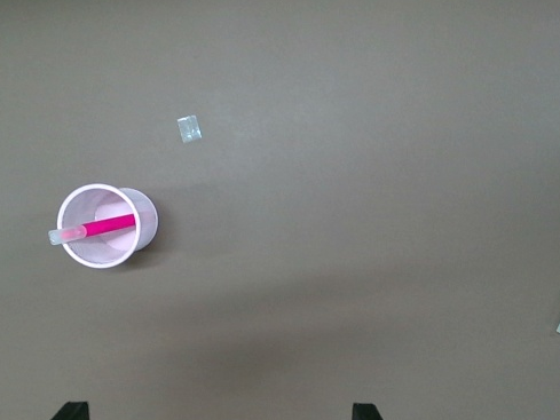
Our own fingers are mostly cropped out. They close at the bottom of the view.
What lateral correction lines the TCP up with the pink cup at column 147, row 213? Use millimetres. Left by 111 mm
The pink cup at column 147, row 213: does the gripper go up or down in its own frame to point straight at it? Up
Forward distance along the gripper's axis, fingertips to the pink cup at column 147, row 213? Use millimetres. 359 mm
